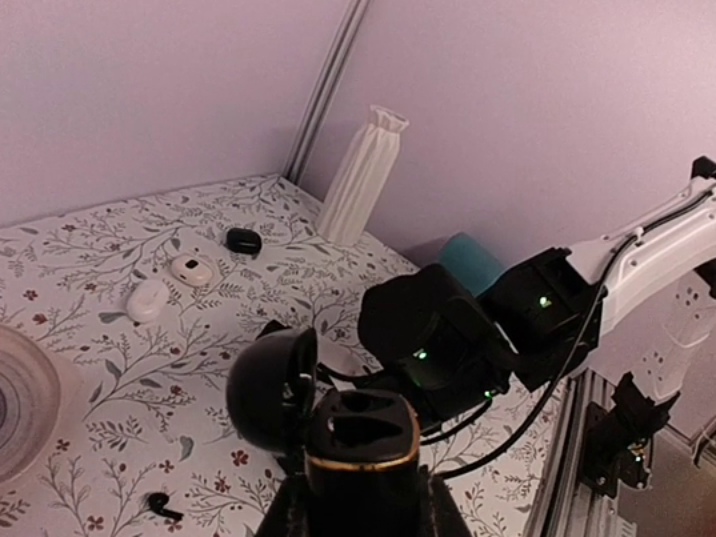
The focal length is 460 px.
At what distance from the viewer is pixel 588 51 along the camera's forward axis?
0.631 m

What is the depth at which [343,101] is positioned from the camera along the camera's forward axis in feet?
2.925

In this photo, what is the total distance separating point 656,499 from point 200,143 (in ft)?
3.047

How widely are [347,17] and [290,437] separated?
89.4 cm

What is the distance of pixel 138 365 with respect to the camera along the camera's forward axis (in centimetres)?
41.2

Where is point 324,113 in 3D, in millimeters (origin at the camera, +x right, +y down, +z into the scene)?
(-70, -325, 919)

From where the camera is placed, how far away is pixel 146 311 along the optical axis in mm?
457

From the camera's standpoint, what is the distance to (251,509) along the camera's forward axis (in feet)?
1.116

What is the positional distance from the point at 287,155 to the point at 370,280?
1.245 feet

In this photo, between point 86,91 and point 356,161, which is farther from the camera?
point 356,161

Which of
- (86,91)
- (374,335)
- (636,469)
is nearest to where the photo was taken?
(374,335)

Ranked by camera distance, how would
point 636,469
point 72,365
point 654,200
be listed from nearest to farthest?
1. point 72,365
2. point 636,469
3. point 654,200

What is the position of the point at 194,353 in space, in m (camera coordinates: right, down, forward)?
(-0.175, 0.091, 0.458)

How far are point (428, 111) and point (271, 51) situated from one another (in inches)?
12.12

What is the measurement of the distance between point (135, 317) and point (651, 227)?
505mm

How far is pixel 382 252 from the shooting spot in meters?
0.830

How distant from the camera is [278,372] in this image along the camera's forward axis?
3.78 inches

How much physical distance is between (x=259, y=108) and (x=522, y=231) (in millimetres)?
527

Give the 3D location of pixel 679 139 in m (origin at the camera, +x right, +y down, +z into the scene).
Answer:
(0.524, -0.210, 0.594)

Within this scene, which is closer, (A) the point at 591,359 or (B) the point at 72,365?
(B) the point at 72,365

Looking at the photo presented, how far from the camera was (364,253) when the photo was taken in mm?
803

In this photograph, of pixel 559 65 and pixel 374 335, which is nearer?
pixel 374 335

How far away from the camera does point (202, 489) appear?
1.102 ft
